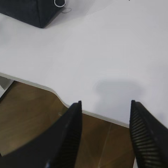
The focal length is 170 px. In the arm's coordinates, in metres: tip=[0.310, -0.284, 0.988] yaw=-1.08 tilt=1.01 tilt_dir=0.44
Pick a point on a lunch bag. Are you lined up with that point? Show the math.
Lunch bag: at (30, 12)
Going straight down, the gripper lands at: (93, 157)
Gap right in the image ≈ -0.169 m
Gap up in the image ≈ 0.334 m
Image right, in the arm's axes = (cos(yaw), sin(yaw)) = (cos(-1.08), sin(-1.08)) = (0.471, -0.882)
Image up, in the arm's axes = (-sin(yaw), cos(yaw)) = (0.882, 0.471)
Move = gap right × image right + gap up × image up = -0.169 × (0.471, -0.882) + 0.334 × (0.882, 0.471) = (0.215, 0.306) m
Goal = tip + move = (0.310, -0.284) + (0.215, 0.306) = (0.525, 0.022) m
Distance to move = √(0.215² + 0.306²) = 0.374 m
Lined up (within 0.02 m)? 0.374 ≥ 0.02, so no
